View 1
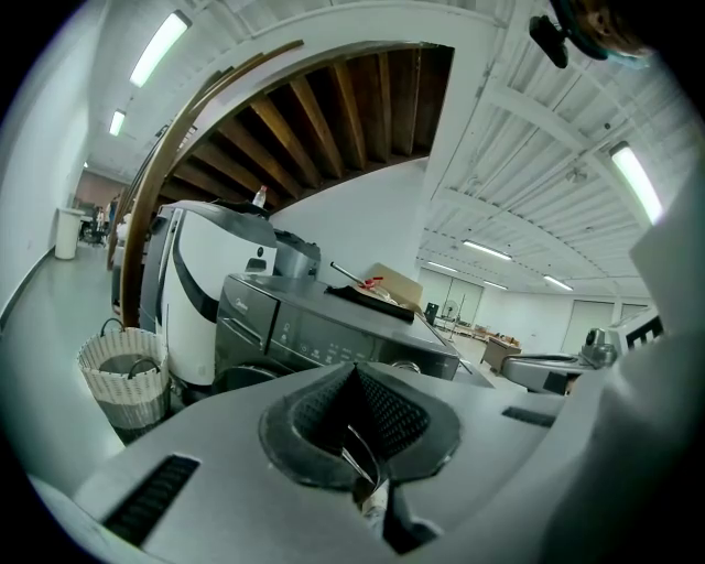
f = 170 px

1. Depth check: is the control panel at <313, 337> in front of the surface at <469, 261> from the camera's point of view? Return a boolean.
true
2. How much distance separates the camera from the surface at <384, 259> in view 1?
1.73 meters
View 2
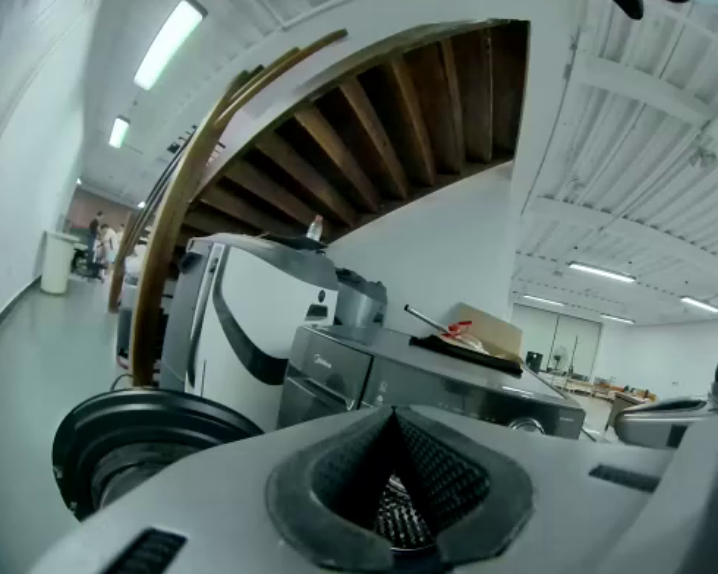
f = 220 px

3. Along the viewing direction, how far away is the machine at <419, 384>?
0.34 meters
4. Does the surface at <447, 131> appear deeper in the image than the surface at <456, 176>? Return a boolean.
false
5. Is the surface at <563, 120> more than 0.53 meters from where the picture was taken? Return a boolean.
true
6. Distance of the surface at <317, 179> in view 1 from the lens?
1.66 meters
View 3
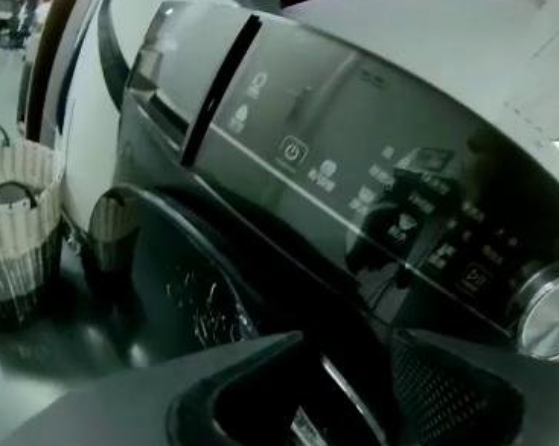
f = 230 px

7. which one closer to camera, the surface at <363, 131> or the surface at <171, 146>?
the surface at <363, 131>
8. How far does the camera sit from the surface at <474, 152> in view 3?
0.09 meters
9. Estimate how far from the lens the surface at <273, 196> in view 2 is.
1.52 meters
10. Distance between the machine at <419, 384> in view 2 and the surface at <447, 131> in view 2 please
1.66 meters
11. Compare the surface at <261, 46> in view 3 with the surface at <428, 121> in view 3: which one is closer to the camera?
the surface at <428, 121> in view 3
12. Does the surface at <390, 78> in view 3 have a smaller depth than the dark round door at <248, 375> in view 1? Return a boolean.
true
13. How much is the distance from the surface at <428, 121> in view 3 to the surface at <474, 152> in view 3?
0.03 meters
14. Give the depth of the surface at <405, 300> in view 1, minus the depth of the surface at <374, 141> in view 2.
0.25 meters
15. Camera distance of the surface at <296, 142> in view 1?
1.13 meters
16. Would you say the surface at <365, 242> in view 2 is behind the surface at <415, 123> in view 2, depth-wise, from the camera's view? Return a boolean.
true
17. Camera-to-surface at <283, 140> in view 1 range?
1.00 meters
